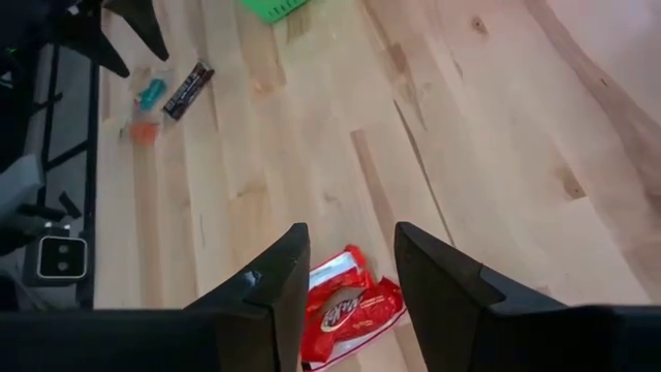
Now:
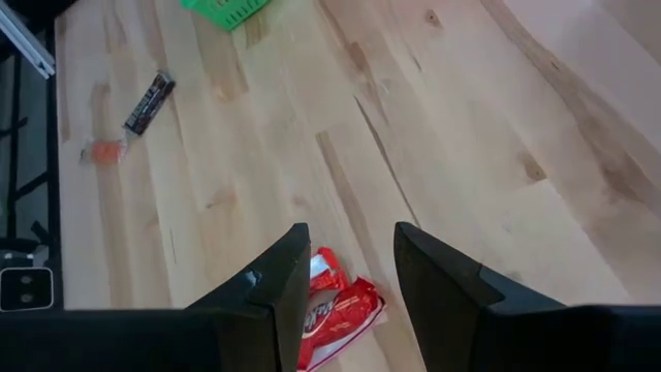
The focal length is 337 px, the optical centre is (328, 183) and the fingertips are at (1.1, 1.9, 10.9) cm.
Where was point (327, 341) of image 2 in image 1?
[349, 337]
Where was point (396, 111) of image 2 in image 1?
[433, 114]
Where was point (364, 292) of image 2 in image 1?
[389, 293]
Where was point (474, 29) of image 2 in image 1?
[521, 39]
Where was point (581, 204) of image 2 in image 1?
[622, 226]
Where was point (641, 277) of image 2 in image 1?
out of view
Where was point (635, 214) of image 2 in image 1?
out of view
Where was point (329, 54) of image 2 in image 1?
[371, 53]
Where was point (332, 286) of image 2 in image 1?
[357, 284]
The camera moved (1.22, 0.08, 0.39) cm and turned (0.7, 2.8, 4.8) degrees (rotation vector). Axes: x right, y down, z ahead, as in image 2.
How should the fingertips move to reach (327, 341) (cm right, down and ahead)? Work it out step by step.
Same point in image 1: (349, 337)
Lens distortion: small
Corrected for the turn = (349, 337) rotated by (-0.7, -2.8, -4.8) degrees = (346, 340)
Parallax in x = 346 - 327 = 19 px
Pixels from centre = 346 - 328 = 18 px
Depth = (focal length × move right - pixels from centre × move ahead) / parallax = (337 × 1.22 - 18 × 0.39) / 19 = (411.14 - 7.02) / 19 = 404.12 / 19 = 21.3 cm
Right of the camera = (x - centre x) × depth / focal length = (327 - 328) × 21.3 / 337 = -0.1 cm
Down from the camera = (y - centre y) × depth / focal length = (341 - 183) × 21.3 / 337 = 10.0 cm
Offset = (right, down, depth) - fingertips = (-0.1, 10.0, 21.3) - (1.1, 1.9, 10.9) = (-1.2, 8.1, 10.4) cm
Would closing now pinch that exact spot? no
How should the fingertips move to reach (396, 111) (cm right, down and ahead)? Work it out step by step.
Same point in image 1: (433, 114)
Lens distortion: small, but the point shifts too little to triangulate reliably
Estimated depth ≈ 26.1 cm
Right of the camera = (x - centre x) × depth / focal length = (396 - 328) × 26.1 / 337 = 5.3 cm
Down from the camera = (y - centre y) × depth / focal length = (111 - 183) × 26.1 / 337 = -5.6 cm
Offset = (right, down, depth) - fingertips = (5.3, -5.6, 26.1) - (1.1, 1.9, 10.9) = (4.2, -7.5, 15.2) cm
Would closing now pinch that exact spot? no
